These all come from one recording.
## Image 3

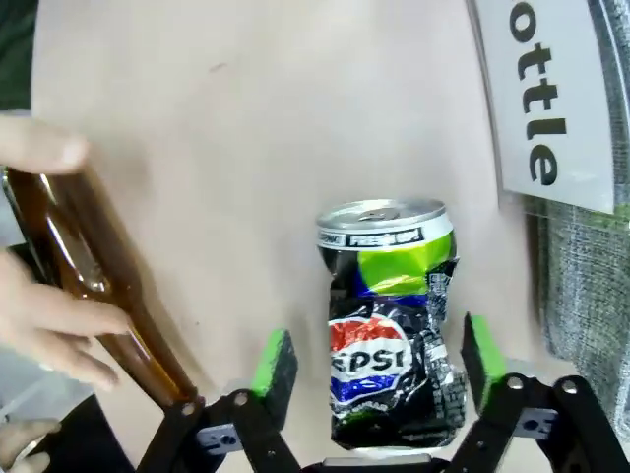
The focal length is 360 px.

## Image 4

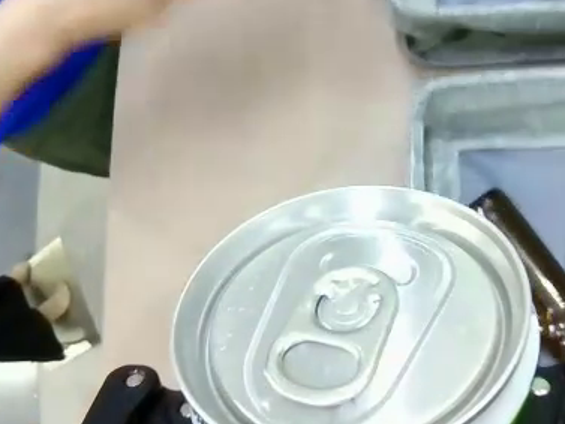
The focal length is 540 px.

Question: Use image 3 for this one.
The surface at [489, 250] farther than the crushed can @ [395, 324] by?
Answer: 2.6cm

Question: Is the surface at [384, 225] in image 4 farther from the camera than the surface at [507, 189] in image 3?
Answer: No

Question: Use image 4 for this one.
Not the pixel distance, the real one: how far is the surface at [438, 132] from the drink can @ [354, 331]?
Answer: 36.5cm

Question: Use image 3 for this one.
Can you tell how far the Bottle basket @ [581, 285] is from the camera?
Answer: 11.0cm

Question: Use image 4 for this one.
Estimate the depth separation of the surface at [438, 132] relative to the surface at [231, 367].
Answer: 33.6cm

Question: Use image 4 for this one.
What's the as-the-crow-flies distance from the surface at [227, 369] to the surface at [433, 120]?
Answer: 35.5cm

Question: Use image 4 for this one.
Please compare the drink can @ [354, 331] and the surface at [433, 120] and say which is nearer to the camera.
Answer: The drink can @ [354, 331]

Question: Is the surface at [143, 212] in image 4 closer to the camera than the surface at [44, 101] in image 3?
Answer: No

